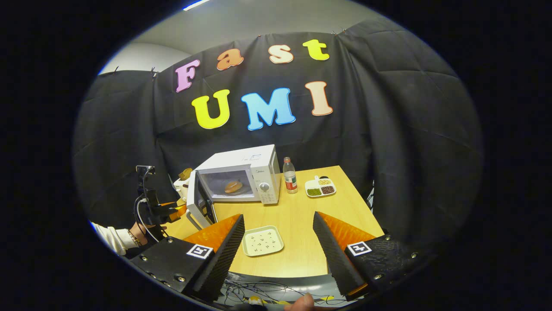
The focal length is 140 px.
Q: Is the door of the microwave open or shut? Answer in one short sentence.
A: The microwave door is open.
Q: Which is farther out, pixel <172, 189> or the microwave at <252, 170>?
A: Pixel <172, 189>.
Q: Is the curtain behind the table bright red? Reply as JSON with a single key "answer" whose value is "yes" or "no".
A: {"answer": "no"}
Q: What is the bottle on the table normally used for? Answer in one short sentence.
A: It is normally used for holding a liquid, such as a drink.
